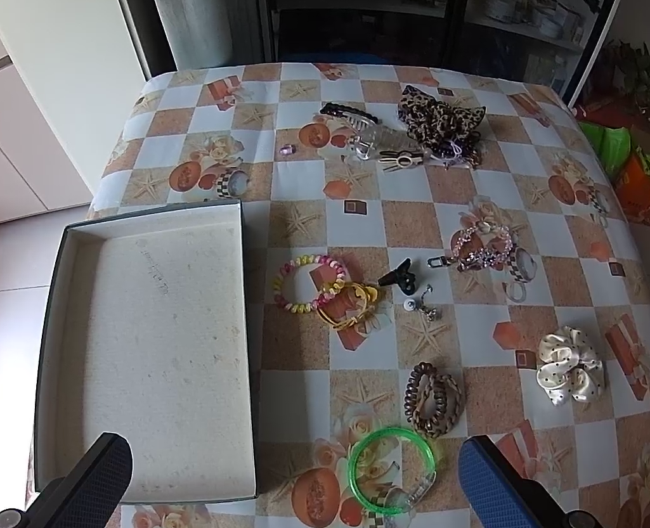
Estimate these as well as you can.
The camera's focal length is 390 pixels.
Between the checkered tablecloth near (416, 221) and the shallow box near (149, 360), the lens is nearest to the shallow box.
The camera sees the surface at (447, 247) at a depth of 422 mm.
The distance from the shallow box near (149, 360) to the checkered tablecloth near (416, 221) is 321 mm.
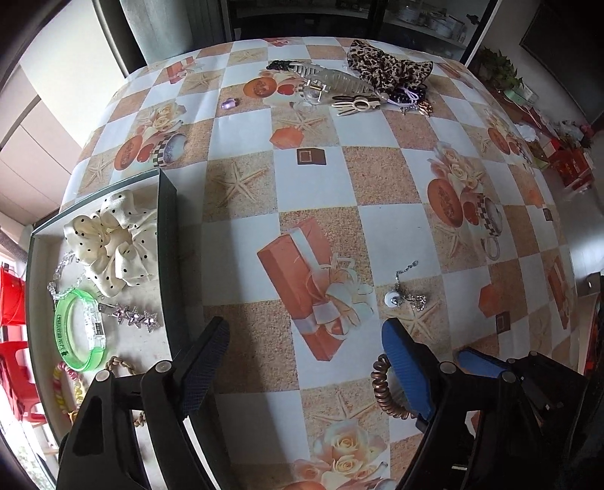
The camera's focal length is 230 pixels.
Between the surface at (312, 445) and the surface at (199, 71), the lens is nearest to the surface at (312, 445).
The camera sees the box near (168, 242) at a depth of 147 mm.
The distance from the surface at (199, 71) to the dotted scrunchie near (113, 245) is 293 mm.
